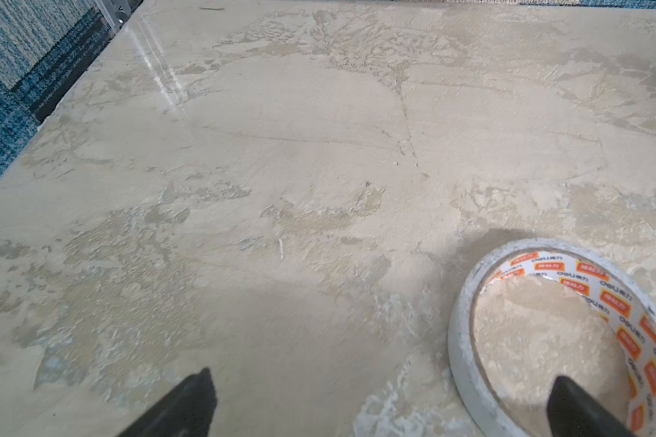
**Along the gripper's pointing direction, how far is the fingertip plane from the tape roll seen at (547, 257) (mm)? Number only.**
77

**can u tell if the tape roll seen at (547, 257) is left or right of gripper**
right

